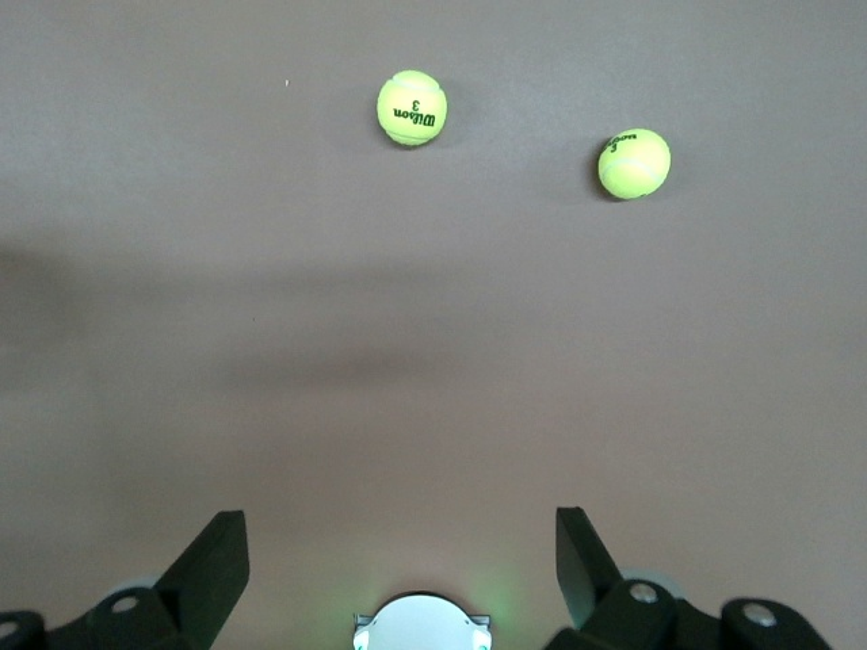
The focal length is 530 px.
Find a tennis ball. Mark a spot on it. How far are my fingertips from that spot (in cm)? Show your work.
Where the fingertips would meet: at (402, 517), depth ≈ 16.4 cm
Tennis ball: at (411, 104), depth ≈ 49.0 cm
Ahead = object depth − fingertip depth = 49.0 − 16.4 = 32.6 cm
Right of the fingertips ≈ -1.3 cm
Down from the fingertips ≈ -26.8 cm
Distance = √(ahead² + right² + down²) = √(32.6² + (-1.3)² + (-26.8)²) = 42.2 cm
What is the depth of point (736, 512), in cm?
66.1
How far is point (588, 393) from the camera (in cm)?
62.3
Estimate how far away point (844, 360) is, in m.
0.60
